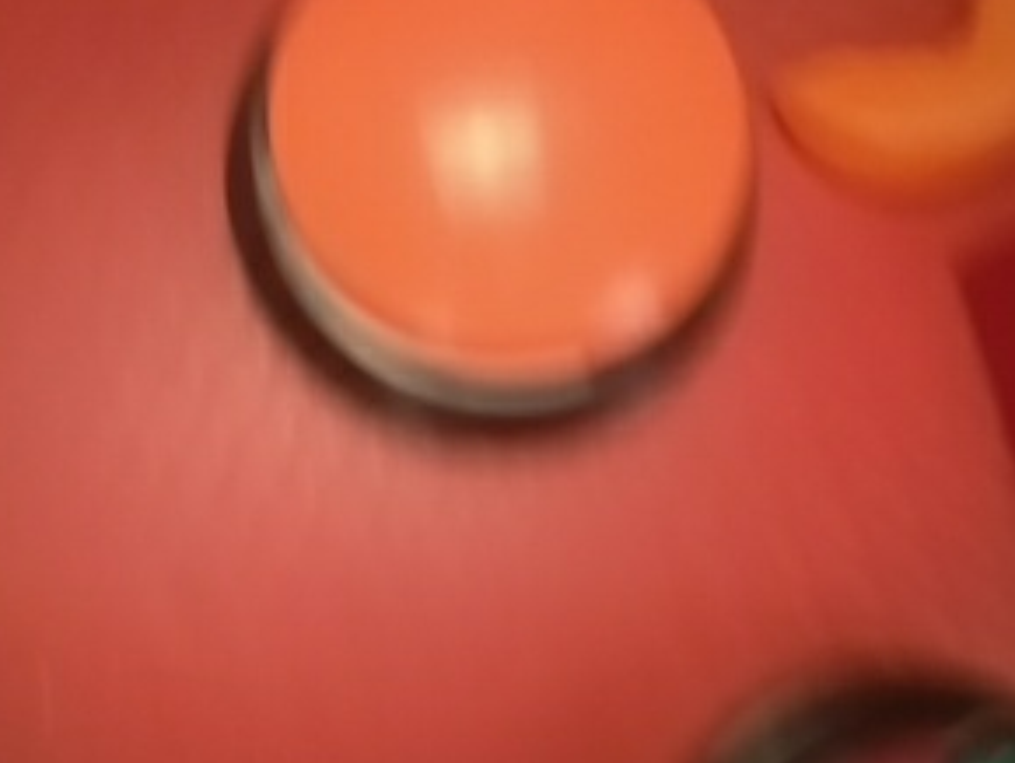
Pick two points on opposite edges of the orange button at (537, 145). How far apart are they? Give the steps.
Physical span ≈ 7.1 cm
Edge pixels: (260, 145), (747, 145)
Span in the image = 747 - 260 = 487 px
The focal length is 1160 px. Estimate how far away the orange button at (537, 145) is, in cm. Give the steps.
Depth = focal length · physical span / span in the image = 1160 · 7.1 / 487 = 16.9 cm
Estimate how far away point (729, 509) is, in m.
0.199
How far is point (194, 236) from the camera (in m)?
0.194
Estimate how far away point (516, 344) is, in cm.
16.4
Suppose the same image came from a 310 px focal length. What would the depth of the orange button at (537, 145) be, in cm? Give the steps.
Depth = focal length · physical span / span in the image = 310 · 7.1 / 487 = 4.5 cm
